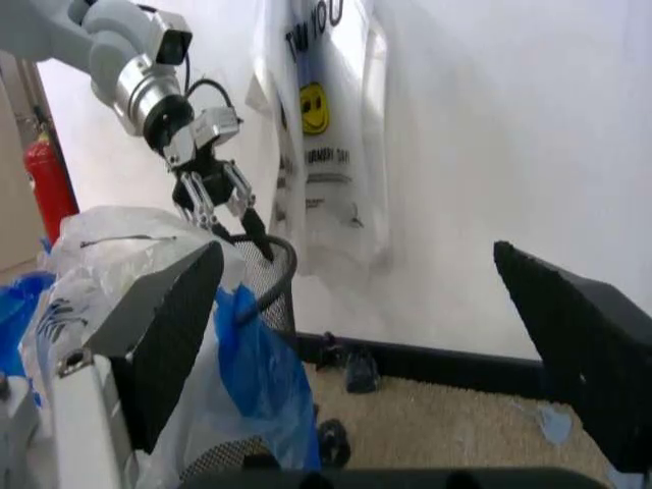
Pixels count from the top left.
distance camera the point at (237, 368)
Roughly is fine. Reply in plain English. The distance from the camera to the point at (237, 368) is 24 cm.
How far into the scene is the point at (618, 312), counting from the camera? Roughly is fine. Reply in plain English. Seen from the camera, the point at (618, 312) lies at a depth of 8 cm.
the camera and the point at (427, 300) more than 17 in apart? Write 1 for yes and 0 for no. 1
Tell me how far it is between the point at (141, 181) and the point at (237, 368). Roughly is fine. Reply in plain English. The distance separating the point at (141, 181) and the point at (237, 368) is roughly 69 cm.
